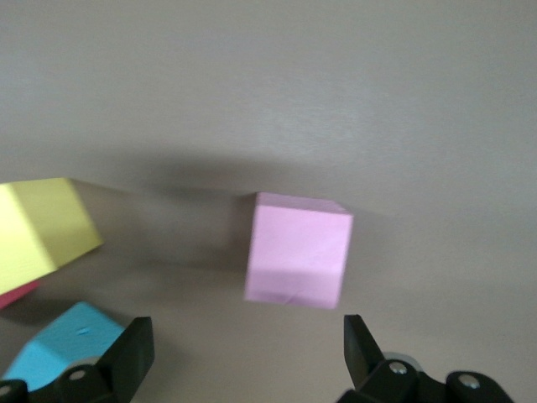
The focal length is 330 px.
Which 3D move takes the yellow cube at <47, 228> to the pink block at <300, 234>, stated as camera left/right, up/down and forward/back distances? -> Right by 0.167 m; down by 0.003 m; back by 0.008 m
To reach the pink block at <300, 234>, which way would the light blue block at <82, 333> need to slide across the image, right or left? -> Right
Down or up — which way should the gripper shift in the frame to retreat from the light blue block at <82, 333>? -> Up
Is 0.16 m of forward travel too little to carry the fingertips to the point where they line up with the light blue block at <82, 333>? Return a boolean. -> False
